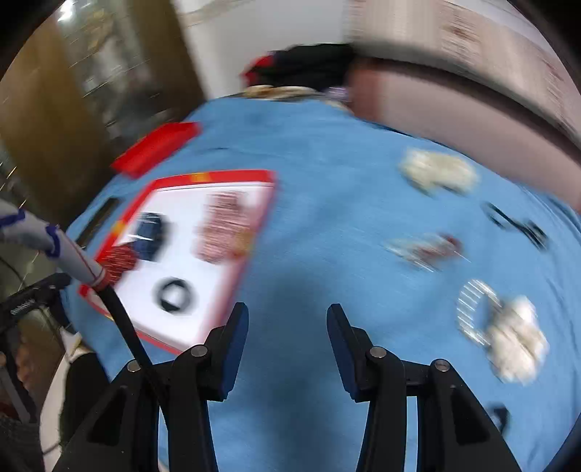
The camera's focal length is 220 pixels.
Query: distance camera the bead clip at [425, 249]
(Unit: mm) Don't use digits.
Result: Two hundred twenty-two millimetres.
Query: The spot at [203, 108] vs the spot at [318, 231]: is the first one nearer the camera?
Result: No.
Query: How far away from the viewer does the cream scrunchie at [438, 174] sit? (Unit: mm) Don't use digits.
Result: Two hundred fifty-nine millimetres.
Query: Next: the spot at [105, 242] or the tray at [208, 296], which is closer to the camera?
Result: The tray at [208, 296].
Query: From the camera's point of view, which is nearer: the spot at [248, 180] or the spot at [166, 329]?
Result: The spot at [166, 329].
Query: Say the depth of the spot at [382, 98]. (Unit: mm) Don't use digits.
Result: Four hundred millimetres.
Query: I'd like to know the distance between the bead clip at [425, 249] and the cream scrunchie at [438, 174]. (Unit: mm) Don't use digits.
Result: One hundred thirty-one millimetres.
